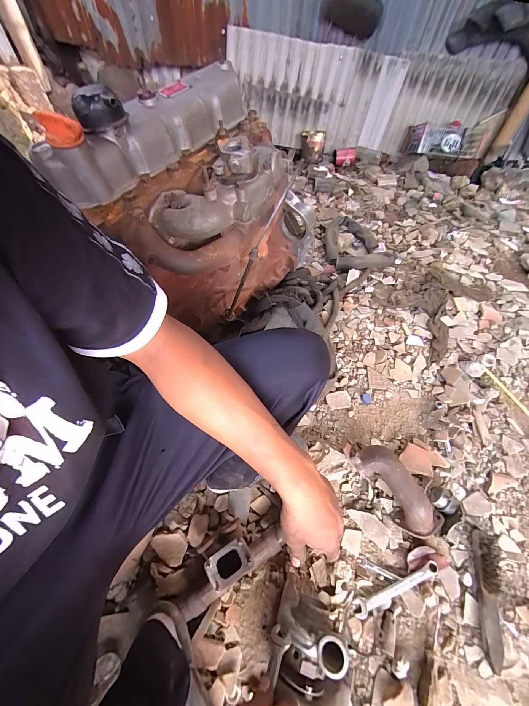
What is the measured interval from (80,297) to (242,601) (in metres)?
0.72

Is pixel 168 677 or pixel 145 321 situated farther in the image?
pixel 168 677

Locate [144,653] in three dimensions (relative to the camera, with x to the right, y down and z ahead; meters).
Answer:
(-0.191, 0.480, 0.432)

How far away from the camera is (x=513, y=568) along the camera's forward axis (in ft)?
2.00

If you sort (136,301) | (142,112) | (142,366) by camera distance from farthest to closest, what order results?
(142,112)
(142,366)
(136,301)

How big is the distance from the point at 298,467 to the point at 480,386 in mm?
863

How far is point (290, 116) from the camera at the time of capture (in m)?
1.63

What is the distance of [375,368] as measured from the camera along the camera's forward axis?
939mm

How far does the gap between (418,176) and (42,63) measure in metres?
2.08

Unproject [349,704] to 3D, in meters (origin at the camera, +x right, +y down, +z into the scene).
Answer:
(0.163, 0.673, 0.518)

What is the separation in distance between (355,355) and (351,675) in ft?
2.54

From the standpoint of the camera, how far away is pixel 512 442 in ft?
2.52

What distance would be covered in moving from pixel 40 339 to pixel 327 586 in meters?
0.74

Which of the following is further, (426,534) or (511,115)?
(511,115)

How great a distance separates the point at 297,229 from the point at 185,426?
0.75 meters

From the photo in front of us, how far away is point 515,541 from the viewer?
24.97 inches

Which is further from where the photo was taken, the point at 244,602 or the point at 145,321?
the point at 244,602

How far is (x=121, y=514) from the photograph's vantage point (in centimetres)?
32.1

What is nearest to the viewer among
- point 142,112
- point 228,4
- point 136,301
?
point 136,301

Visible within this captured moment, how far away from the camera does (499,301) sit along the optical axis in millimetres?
1102

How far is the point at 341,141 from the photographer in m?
1.81

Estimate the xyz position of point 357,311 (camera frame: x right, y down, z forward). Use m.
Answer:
(0.376, -0.169, 1.097)

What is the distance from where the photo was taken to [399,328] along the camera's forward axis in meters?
1.04
